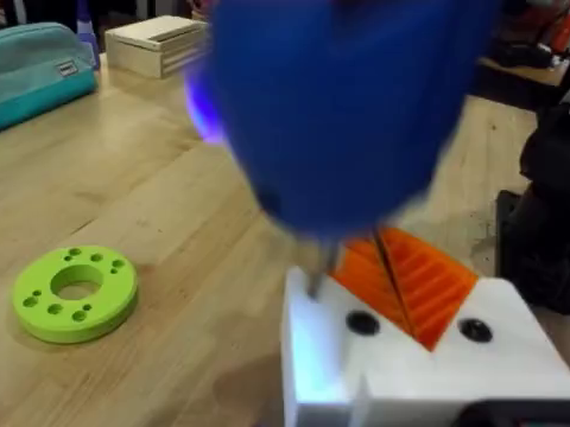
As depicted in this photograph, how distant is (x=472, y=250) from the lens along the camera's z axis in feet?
1.576

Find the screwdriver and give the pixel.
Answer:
(347,107)

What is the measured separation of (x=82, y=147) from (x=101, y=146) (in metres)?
0.022

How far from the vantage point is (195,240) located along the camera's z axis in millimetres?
422

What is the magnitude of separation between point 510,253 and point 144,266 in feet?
1.226

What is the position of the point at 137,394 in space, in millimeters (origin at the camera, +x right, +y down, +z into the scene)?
(-100, 123, 288)

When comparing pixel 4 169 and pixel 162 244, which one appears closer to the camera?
pixel 162 244

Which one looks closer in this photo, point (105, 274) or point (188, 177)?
point (105, 274)

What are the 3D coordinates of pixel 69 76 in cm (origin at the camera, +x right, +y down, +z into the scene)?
(-30.9, -19.6, 60.8)

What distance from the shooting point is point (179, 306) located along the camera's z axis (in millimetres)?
354

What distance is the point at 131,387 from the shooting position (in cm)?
29.2

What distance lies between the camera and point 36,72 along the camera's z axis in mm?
564

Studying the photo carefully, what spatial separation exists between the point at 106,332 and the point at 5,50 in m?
0.415

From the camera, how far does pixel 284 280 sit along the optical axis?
1.306ft

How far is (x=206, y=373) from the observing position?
1.017 feet

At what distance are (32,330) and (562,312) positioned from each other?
1.495 feet

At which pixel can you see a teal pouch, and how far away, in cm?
(4, 72), 52.6 cm

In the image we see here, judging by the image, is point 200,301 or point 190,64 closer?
point 200,301

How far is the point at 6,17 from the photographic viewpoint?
247.0cm

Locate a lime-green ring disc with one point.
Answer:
[76,292]
